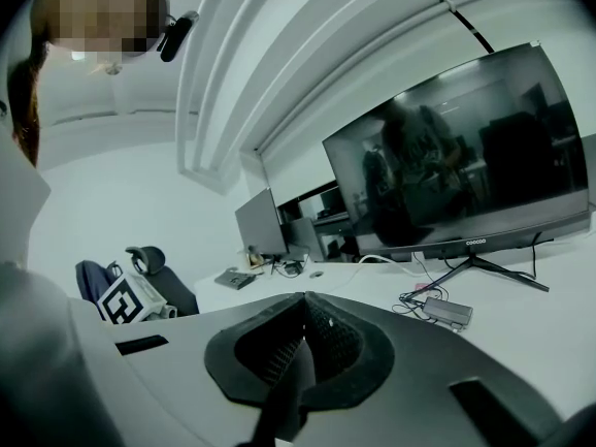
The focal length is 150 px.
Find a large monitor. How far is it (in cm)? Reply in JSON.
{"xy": [259, 223], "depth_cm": 92.7}
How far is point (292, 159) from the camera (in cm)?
115.0
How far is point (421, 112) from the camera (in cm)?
23.8
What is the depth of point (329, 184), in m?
0.99
